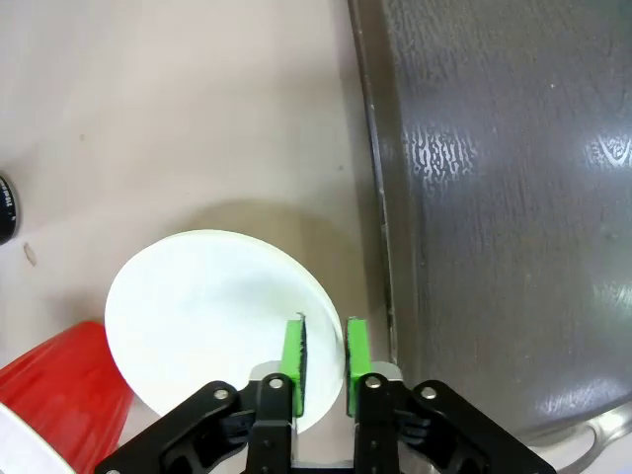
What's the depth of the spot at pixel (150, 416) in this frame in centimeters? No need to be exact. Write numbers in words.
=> twenty-three centimetres
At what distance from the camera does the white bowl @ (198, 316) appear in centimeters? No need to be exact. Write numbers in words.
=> sixteen centimetres
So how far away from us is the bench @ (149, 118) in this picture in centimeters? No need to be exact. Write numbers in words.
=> sixteen centimetres
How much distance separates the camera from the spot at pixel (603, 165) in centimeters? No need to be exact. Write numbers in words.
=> sixteen centimetres
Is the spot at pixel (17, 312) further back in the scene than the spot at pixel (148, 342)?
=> yes
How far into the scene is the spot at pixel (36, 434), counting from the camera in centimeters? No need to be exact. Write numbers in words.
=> ten centimetres
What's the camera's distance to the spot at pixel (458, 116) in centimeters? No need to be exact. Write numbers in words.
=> fifteen centimetres
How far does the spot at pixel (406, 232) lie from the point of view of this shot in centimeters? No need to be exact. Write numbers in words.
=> seventeen centimetres
